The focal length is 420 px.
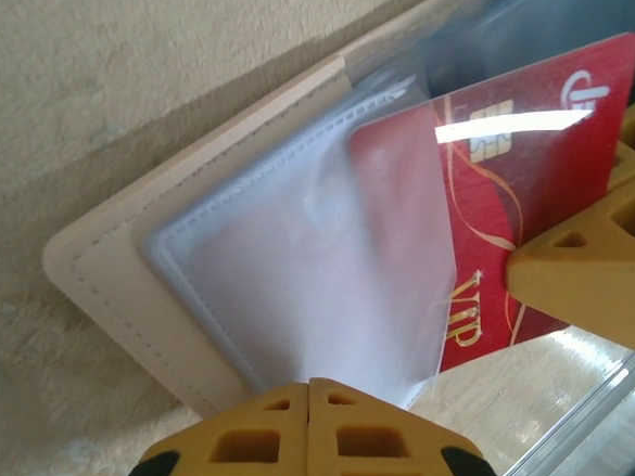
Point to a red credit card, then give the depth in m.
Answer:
[503,205], 0.095 m

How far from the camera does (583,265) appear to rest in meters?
0.09

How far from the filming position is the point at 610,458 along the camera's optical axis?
1.465 ft

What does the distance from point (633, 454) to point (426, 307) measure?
60.6 cm

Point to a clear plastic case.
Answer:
(596,420)

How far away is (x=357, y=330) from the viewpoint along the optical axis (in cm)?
9.9

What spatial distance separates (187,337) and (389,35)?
0.07 meters

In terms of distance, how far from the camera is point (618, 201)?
0.10 meters

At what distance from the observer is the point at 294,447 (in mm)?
65

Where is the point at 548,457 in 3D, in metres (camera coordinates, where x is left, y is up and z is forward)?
(-0.163, -0.155, 0.299)

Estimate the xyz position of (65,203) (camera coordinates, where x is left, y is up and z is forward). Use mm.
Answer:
(38, 5, 63)

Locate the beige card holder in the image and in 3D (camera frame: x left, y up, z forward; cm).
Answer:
(100, 280), at (3.5, -0.7, 6.7)

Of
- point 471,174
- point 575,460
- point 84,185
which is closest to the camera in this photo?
point 84,185

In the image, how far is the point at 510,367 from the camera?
0.619ft

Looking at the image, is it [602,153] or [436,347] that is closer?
[602,153]

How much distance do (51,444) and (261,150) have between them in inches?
2.72

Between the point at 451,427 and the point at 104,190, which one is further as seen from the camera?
the point at 451,427

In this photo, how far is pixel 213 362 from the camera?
0.08 meters

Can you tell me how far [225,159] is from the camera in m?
0.07

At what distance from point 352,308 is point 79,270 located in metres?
0.06
